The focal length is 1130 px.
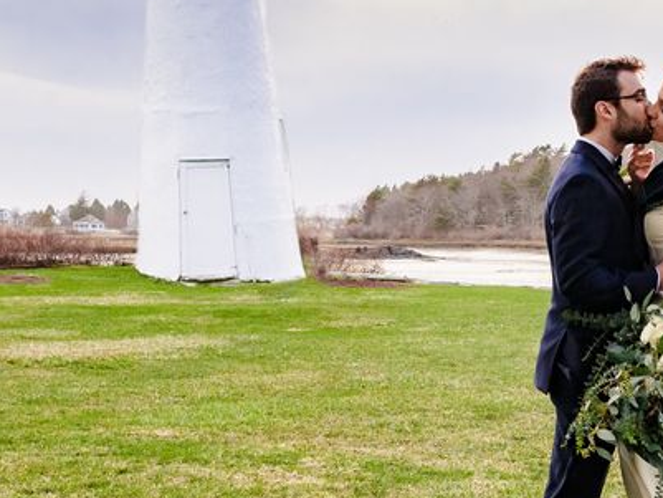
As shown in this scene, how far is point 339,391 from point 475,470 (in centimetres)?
388

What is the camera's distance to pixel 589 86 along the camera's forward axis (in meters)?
4.75

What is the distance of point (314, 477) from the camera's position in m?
8.32

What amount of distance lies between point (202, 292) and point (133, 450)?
16360 millimetres

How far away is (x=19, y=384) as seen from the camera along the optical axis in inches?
504

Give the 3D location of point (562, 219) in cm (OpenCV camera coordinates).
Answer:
(96, -12, 462)

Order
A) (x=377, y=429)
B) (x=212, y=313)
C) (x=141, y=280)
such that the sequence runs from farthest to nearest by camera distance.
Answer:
(x=141, y=280)
(x=212, y=313)
(x=377, y=429)

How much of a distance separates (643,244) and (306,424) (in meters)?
5.96

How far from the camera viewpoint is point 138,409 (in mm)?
11235

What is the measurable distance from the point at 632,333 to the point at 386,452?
4778 mm

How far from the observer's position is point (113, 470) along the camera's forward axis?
8.63 metres

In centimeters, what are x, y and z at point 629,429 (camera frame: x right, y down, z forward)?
(118, 72, 442)

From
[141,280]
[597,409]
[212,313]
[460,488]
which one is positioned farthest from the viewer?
[141,280]

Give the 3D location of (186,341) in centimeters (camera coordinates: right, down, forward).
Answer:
(-209, 134, 1673)

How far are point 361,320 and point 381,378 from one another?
6969 mm

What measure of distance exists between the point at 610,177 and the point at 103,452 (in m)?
5.79

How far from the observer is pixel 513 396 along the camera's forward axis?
11.7m

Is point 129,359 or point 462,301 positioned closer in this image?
point 129,359

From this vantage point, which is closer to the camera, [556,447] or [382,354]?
[556,447]

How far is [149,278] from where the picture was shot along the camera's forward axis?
28462mm

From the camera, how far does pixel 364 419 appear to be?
34.5ft

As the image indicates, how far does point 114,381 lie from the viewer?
13.1 m
